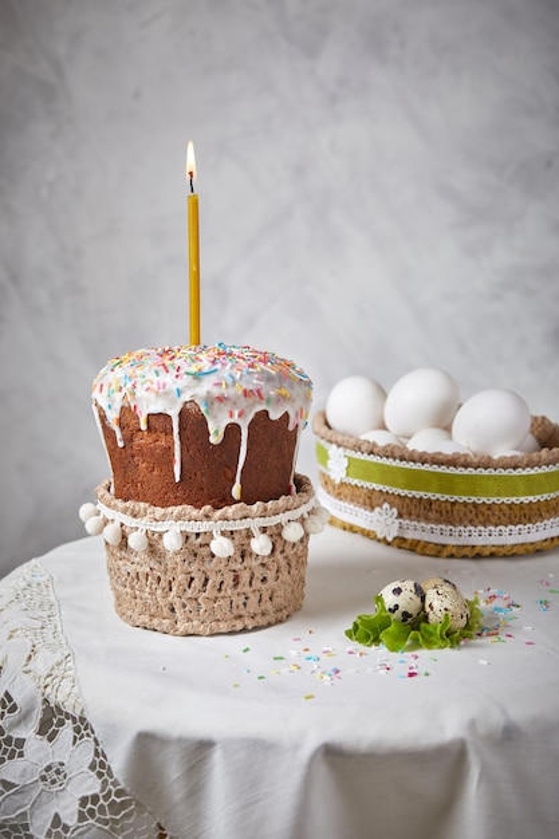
Query: How much distance separates the camera from the white egg seen at column 492, row 421 in cm? Round it.
Result: Approximately 104cm.
Query: How much distance separates the camera from the easter cake seen at column 204, row 487 in cm? Round it.
Result: Approximately 85cm.
Query: How much distance separates the camera from the crocheted jute basket seen at column 208, row 560 in cm? Round it.
Result: Approximately 85cm.
Query: How much distance separates the camera from the yellow candle in cm? Round it.
Result: Approximately 87cm.
Query: How much distance separates the camera from the speckled quail egg seen at column 447, row 605 in cm? Round it.
Result: Approximately 85cm.
Query: How much distance separates the camera from the white pom-pom trim seen at column 219, row 542 in cm? Round it.
Result: Approximately 84cm.
Query: How far is the speckled quail egg seen at column 447, row 605 located from the white egg seen at column 492, row 421 in cm? Round it.
Result: Approximately 22cm.
Query: Find the distance between pixel column 377, row 89 and the camera. Give it in cm. Round it.
Result: I'd say 131cm.
